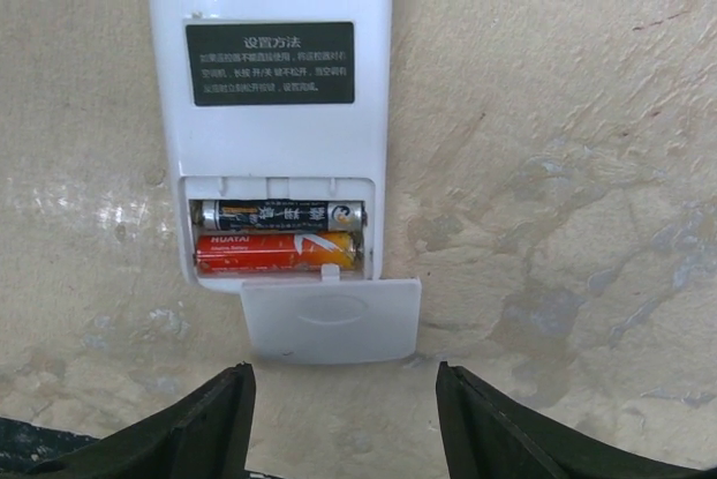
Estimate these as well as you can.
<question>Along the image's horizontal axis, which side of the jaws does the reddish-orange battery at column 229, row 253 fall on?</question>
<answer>left</answer>
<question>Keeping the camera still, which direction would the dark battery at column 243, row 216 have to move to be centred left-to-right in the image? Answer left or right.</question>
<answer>right</answer>
